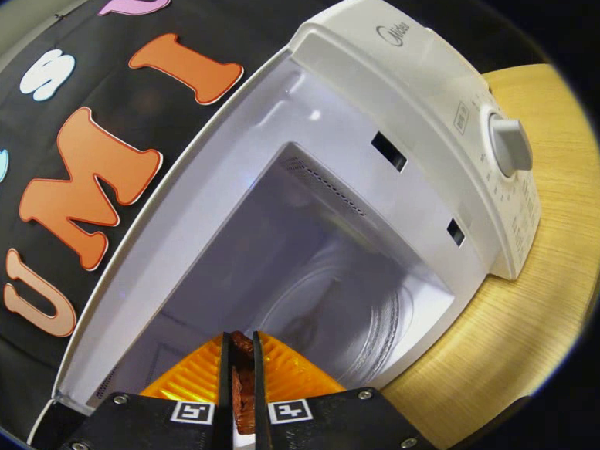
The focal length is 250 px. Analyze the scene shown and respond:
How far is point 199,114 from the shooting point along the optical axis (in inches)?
18.39

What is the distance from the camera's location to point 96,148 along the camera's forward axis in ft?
1.30

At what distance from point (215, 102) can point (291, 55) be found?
497mm

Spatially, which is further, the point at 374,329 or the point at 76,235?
the point at 76,235

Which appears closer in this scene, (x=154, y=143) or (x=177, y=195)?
(x=177, y=195)

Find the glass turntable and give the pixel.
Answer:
(352, 320)

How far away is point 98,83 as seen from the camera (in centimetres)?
35.9

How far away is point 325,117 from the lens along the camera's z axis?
92mm

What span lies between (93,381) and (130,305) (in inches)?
3.25

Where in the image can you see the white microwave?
(406, 73)

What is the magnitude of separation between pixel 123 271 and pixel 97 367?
3.14 inches

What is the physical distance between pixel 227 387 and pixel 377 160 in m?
0.12

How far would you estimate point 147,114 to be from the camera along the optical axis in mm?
426

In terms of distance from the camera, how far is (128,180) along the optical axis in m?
0.44

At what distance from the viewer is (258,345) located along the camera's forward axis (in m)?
0.11

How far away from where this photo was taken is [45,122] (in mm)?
319

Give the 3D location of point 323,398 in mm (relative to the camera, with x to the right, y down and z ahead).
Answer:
(13, 64, 63)

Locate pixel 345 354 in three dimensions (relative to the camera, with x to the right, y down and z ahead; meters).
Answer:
(0.051, 0.138, 0.204)
